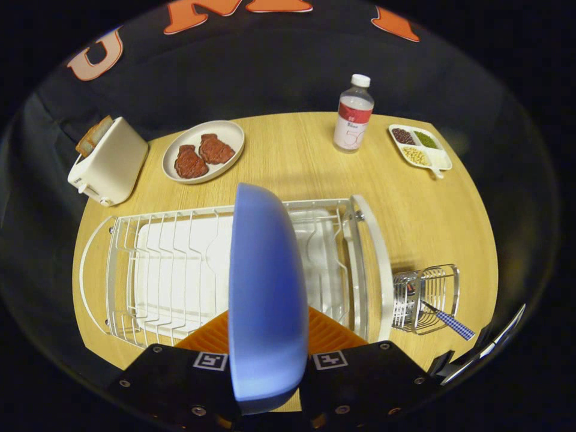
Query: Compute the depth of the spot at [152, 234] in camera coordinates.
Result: Approximately 30.3 centimetres.
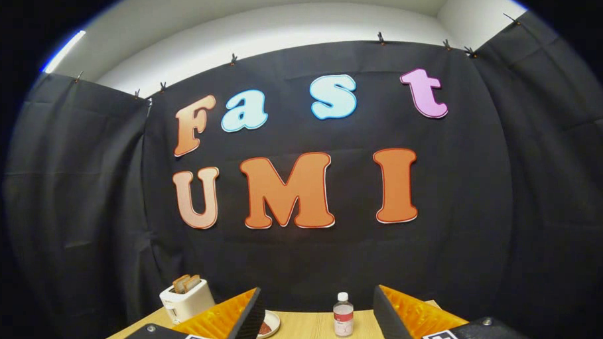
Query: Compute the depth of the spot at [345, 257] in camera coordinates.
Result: Approximately 69.9 centimetres.
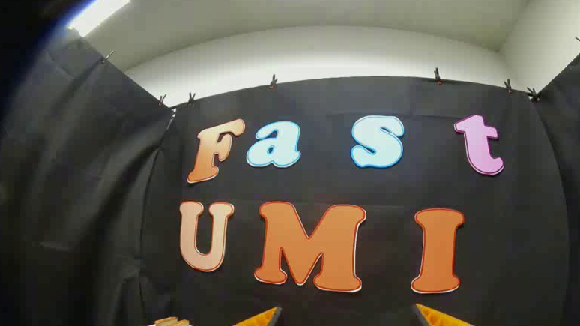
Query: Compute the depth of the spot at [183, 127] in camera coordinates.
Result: Approximately 120.4 centimetres.
